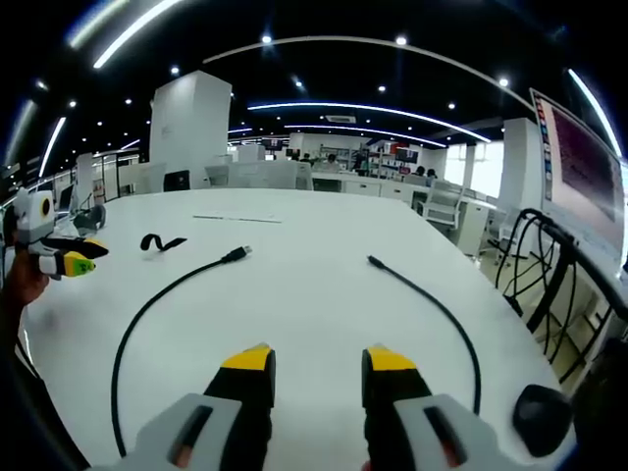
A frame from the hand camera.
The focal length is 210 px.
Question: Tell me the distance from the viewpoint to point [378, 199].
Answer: about 92.7 cm

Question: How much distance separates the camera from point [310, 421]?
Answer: about 10.4 cm

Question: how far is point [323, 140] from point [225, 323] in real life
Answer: about 629.9 cm

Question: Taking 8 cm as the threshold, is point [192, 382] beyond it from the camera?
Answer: yes

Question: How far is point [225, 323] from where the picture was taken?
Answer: about 18.7 cm

